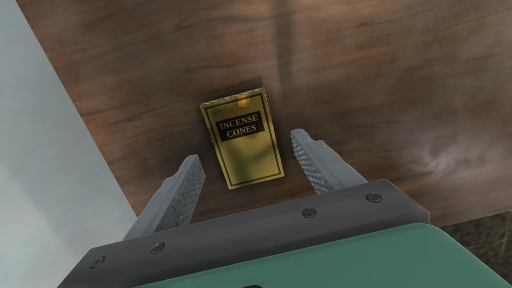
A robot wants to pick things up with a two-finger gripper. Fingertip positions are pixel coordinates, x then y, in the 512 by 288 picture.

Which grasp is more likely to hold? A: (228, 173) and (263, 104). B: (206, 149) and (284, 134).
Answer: B

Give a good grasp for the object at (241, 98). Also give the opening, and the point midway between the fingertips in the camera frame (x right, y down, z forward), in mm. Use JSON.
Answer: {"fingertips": [[206, 150], [284, 130]], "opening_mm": 85, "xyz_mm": [-11, -4, 218]}

